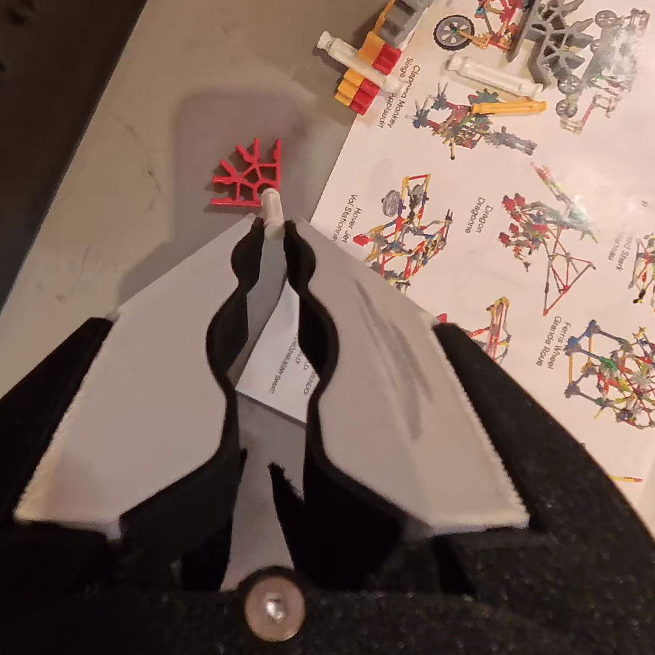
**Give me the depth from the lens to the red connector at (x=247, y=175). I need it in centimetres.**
17.8 cm

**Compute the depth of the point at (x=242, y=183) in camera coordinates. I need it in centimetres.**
17.4 cm

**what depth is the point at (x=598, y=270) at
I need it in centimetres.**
19.2 cm

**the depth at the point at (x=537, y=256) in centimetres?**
19.1 cm

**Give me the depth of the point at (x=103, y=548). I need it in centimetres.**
6.1 cm

